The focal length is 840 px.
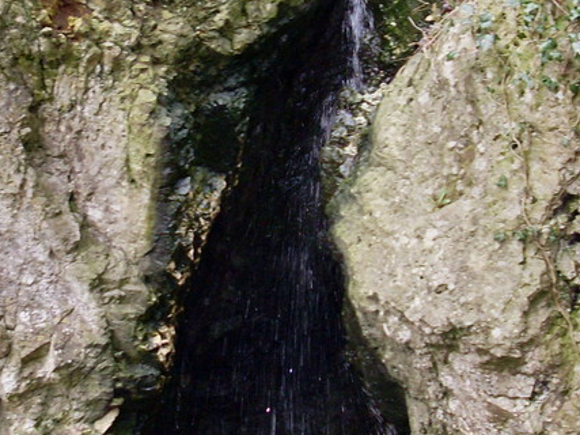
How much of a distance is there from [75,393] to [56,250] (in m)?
0.89

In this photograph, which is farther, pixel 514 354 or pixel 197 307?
pixel 197 307

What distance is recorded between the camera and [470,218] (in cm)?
474

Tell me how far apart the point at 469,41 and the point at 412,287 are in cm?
146

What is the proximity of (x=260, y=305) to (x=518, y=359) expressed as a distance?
1.95 metres

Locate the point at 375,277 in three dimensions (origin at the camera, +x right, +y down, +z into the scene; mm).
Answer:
(517, 359, 5075)

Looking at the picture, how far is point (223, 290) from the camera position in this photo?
5852 mm

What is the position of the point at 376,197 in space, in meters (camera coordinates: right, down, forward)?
(0.53, -0.12, 5.13)

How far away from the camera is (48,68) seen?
5143mm

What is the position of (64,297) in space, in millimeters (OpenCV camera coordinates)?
(-1389, 484, 5230)

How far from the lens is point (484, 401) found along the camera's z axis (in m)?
4.80

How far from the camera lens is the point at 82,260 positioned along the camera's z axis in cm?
524

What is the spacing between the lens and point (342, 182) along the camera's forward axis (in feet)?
17.9

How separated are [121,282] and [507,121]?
2.53m

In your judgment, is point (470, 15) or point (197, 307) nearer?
point (470, 15)

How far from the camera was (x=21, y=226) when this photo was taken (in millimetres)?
5161

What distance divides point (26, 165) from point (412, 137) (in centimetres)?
235

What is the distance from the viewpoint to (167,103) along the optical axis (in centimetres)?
528

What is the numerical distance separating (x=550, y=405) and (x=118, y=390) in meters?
2.60

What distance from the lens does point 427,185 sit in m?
4.92

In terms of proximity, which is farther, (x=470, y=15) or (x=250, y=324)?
(x=250, y=324)
